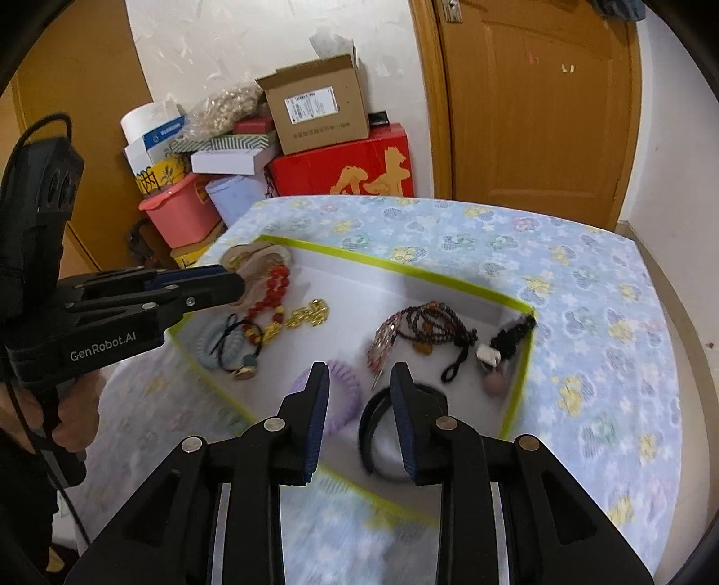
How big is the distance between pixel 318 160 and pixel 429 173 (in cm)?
40.2

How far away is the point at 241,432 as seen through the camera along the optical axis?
17.7 centimetres

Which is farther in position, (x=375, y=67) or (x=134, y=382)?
(x=375, y=67)

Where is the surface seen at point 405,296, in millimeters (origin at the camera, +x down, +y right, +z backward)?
(-4, 40, -229)

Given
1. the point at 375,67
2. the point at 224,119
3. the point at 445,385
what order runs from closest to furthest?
1. the point at 445,385
2. the point at 224,119
3. the point at 375,67

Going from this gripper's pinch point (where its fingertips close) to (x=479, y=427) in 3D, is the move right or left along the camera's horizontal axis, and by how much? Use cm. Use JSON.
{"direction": "right", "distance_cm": 7.6}

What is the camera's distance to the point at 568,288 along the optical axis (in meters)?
0.20

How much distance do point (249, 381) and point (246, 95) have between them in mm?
675

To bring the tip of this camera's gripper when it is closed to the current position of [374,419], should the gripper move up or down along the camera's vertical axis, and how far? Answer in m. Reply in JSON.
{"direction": "down", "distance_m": 0.034}

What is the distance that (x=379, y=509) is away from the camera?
5.09 inches

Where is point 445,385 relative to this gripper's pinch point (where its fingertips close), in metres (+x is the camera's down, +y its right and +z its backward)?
(0.020, 0.057, -0.045)

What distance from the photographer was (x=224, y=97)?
48.8 cm

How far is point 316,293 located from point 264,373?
8.9 centimetres

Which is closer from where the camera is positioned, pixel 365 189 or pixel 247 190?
pixel 247 190

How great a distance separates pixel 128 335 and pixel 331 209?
1.039ft

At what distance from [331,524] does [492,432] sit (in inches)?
4.46

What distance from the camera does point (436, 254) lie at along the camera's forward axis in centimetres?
26.2

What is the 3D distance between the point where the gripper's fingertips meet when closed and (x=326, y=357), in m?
0.08

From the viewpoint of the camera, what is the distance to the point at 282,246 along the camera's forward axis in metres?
0.28

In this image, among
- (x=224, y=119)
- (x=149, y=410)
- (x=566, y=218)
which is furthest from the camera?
(x=566, y=218)

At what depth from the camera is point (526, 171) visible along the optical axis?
2.490ft

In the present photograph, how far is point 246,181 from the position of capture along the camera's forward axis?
0.65 meters

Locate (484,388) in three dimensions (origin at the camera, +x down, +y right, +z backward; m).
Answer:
(0.057, 0.083, -0.162)

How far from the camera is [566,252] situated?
230mm

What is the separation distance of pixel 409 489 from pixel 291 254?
0.791 feet

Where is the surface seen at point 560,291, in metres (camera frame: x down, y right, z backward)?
(-0.009, 0.183, -0.201)
